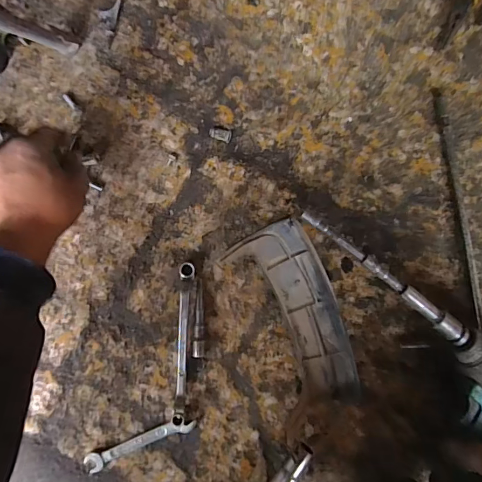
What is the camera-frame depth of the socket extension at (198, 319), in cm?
43.7
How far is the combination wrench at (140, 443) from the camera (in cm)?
42.4
